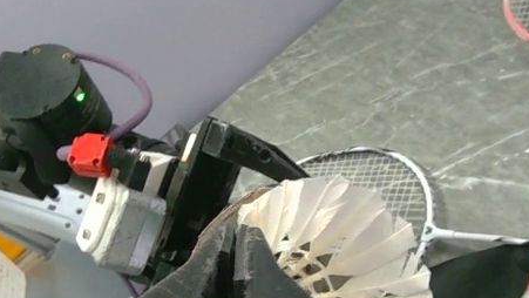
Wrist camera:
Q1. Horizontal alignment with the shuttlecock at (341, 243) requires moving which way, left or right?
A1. right

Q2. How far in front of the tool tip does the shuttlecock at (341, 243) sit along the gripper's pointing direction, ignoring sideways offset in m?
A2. 0.014

